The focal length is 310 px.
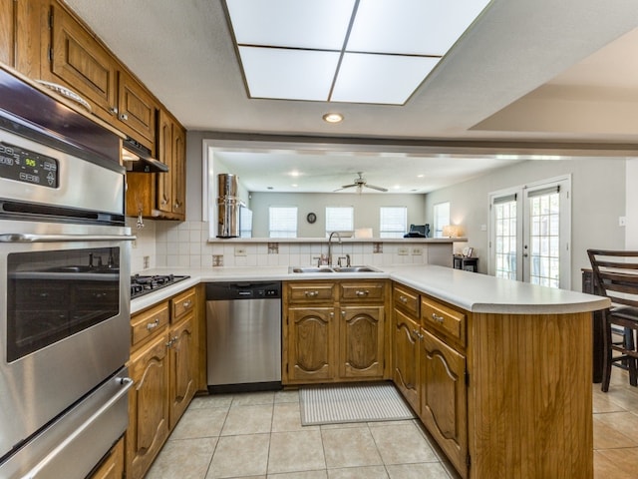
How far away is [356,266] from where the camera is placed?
284 cm

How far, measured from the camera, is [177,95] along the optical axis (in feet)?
6.66

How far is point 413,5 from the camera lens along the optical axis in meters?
1.19

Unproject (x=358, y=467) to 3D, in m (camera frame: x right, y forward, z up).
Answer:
(0.20, 1.55, -1.14)

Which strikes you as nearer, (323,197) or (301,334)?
(301,334)

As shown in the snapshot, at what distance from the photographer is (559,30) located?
1.40 m

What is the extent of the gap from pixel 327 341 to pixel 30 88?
2.04 meters

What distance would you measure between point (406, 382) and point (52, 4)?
8.42 feet

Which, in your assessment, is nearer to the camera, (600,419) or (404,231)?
(600,419)

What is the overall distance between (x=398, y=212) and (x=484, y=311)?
781 cm

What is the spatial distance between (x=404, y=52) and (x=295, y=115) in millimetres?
1036

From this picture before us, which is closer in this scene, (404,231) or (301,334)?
(301,334)

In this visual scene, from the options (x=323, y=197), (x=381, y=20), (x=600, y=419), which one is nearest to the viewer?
(x=381, y=20)

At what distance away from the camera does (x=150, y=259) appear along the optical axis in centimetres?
262

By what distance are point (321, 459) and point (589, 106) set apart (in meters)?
3.42

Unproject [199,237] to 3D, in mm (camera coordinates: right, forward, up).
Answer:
(-1055, 2742, 22)

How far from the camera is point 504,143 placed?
2945mm

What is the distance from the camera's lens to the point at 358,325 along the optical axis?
7.52 ft

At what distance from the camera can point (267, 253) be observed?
2863 millimetres

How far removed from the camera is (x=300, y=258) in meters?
2.90

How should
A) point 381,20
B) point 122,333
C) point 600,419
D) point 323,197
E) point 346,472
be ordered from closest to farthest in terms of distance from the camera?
point 122,333
point 381,20
point 346,472
point 600,419
point 323,197

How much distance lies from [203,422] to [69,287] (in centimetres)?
148

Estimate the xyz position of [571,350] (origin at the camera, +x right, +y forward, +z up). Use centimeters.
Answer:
(107, 131, -47)
